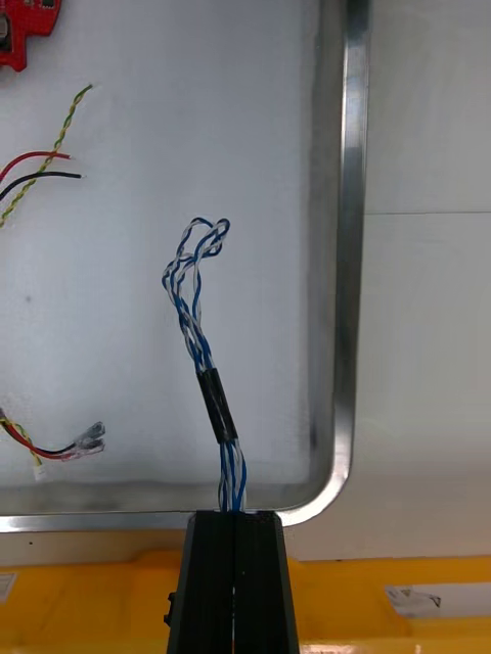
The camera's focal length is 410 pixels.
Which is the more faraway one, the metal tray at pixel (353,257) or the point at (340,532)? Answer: The point at (340,532).
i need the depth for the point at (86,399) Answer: 22.2 cm.
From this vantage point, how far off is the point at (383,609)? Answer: 20.6 cm.
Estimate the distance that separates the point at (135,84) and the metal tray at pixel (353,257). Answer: 13.3 cm.
